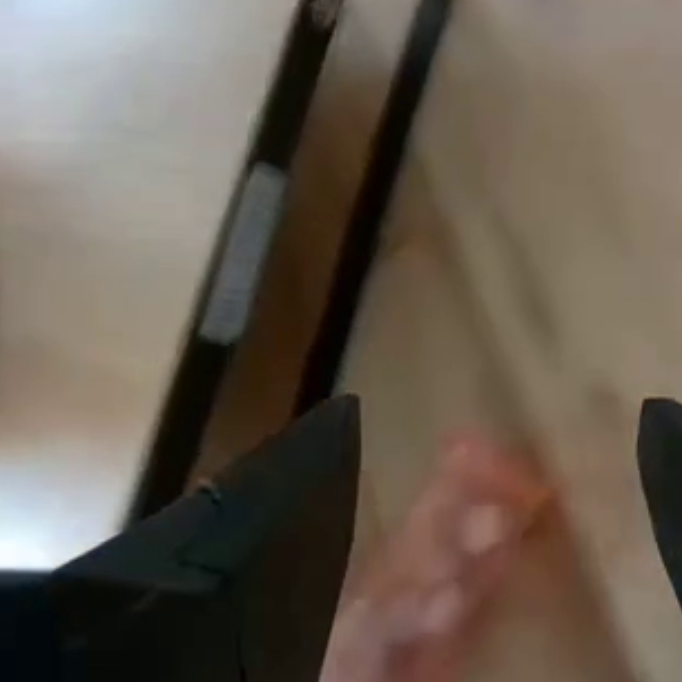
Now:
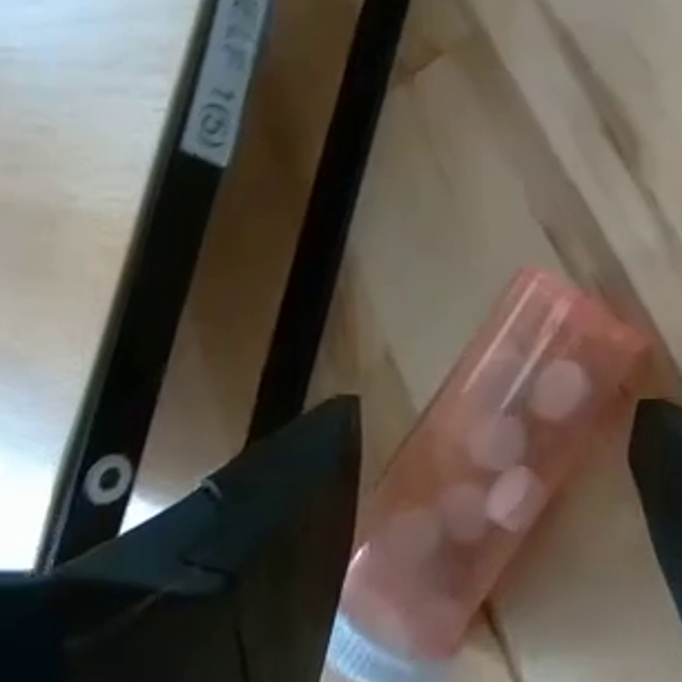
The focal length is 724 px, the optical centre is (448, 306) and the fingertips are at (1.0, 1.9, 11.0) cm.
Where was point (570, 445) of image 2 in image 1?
[496, 571]
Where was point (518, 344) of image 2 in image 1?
[458, 486]
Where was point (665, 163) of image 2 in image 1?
[571, 352]
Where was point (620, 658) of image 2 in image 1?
out of view
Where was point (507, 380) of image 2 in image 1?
[445, 518]
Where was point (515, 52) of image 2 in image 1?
[472, 243]
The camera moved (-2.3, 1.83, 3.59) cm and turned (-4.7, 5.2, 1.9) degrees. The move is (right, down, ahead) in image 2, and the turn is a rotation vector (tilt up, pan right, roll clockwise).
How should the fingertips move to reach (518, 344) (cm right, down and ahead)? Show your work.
Match in image 1: (458, 486)
Lens distortion: small
Corrected for the turn = (458, 486) rotated by (4.7, -5.2, -1.9) degrees = (397, 425)
Parallax in x = 397 - 518 = -121 px
Pixels from centre = 397 - 448 = -51 px
Depth = (focal length * move right - pixels from centre * move ahead) / parallax = (724 * (-2.3) - (-51) * 3.59) / (-121) = (-1665.2 - (-183.09)) / (-121) = -1482.11 / (-121) = 12.2 cm
Right of the camera = (x - centre x) * depth / focal length = (518 - 448) * 12.2 / 724 = 1.2 cm
Down from the camera = (y - centre y) * depth / focal length = (344 - 306) * 12.2 / 724 = 0.6 cm
Offset = (right, down, depth) - fingertips = (1.2, 0.6, 12.2) - (1.0, 1.9, 11.0) = (0.2, -1.3, 1.2) cm
Between the fingers? no
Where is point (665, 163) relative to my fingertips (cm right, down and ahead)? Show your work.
Match in image 1: (571, 352)
Lens distortion: small
Corrected for the turn = (571, 352) rotated by (4.7, -5.2, -1.9) degrees = (505, 289)
Parallax in x = 505 - 665 = -160 px
Pixels from centre = 505 - 448 = 57 px
Depth = (focal length * move right - pixels from centre * move ahead) / parallax = (724 * (-2.3) - 57 * 3.59) / (-160) = (-1665.2 - 204.63) / (-160) = -1869.83 / (-160) = 11.7 cm
Right of the camera = (x - centre x) * depth / focal length = (665 - 448) * 11.7 / 724 = 3.5 cm
Down from the camera = (y - centre y) * depth / focal length = (163 - 306) * 11.7 / 724 = -2.3 cm
Offset = (right, down, depth) - fingertips = (3.5, -2.3, 11.7) - (1.0, 1.9, 11.0) = (2.5, -4.2, 0.7) cm
Between the fingers? no
